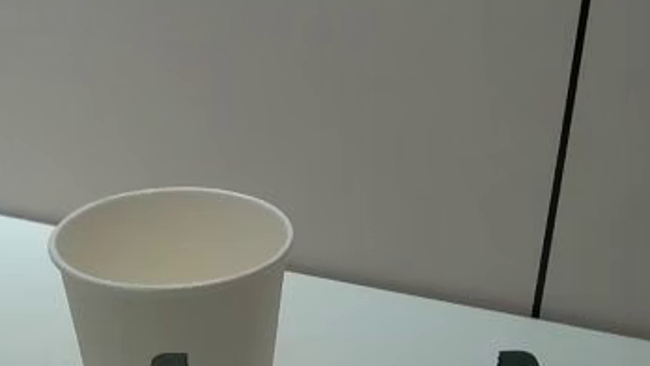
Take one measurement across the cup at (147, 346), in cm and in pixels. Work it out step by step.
Physical size ~ 7.3 cm
Endpoints: (77, 336), (271, 364)
Size in pixels = sqrt((271 - 77)**2 + (364 - 336)**2) = 196 px
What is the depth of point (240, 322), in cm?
25.2
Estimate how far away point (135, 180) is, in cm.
50.8
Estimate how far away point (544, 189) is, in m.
0.409
